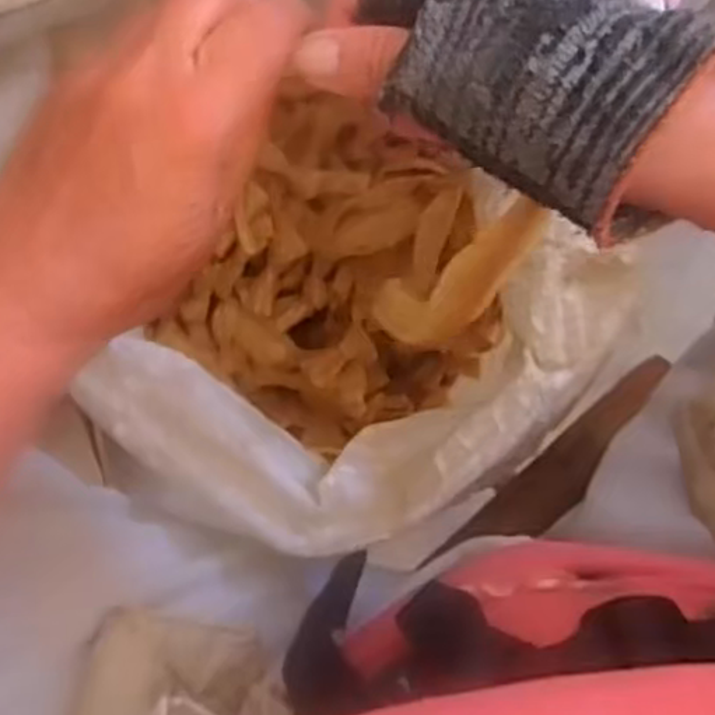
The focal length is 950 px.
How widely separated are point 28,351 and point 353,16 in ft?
0.469

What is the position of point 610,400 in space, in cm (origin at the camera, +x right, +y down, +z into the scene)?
(12.9, 1.9, 53.3)

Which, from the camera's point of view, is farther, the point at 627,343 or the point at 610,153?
the point at 627,343

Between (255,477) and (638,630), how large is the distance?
15.9 cm

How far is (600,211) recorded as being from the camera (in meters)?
0.258

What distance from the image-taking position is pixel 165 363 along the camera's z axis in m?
0.416

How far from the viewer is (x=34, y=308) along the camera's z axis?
0.883 feet

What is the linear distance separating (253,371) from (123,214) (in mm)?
360

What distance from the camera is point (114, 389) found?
16.12 inches

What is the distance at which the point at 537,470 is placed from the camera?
0.528m

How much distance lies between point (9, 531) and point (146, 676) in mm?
80

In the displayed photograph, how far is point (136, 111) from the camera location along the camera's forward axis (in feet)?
0.846

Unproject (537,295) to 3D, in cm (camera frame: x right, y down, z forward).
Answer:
(7.6, -2.9, 42.8)

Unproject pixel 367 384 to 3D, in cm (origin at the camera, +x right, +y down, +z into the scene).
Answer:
(0.4, 1.5, 63.1)

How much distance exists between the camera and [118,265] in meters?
0.272

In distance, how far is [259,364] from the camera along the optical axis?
61.6 centimetres

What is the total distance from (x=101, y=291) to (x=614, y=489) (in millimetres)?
299

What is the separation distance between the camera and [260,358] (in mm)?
614

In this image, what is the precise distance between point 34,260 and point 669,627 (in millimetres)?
222
